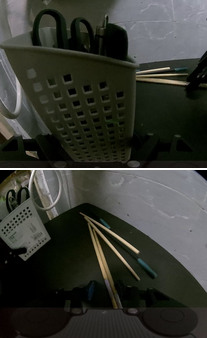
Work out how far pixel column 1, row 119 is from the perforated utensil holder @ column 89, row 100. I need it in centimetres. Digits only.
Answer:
40.5
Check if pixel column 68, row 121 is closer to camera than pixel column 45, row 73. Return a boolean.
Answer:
False
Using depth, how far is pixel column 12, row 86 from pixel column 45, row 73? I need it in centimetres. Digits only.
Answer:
43.9
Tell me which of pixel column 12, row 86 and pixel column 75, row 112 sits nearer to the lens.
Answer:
pixel column 75, row 112
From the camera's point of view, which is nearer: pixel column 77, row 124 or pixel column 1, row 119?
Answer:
pixel column 77, row 124
